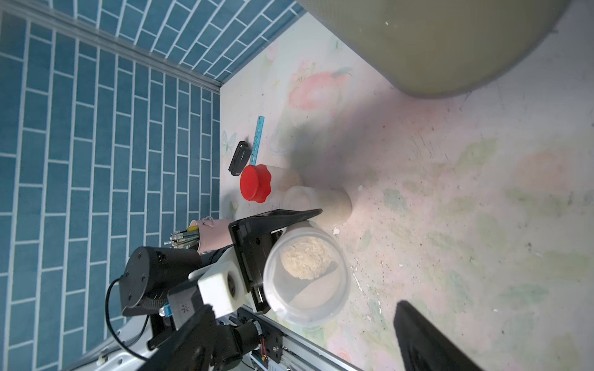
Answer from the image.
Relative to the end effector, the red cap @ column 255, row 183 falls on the left.
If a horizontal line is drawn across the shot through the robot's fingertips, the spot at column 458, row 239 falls above it.
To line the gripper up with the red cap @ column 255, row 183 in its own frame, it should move 8.7 cm left and 7.5 cm down.
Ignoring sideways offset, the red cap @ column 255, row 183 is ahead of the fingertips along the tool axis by 29.8 cm.
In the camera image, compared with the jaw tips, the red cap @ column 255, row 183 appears higher.
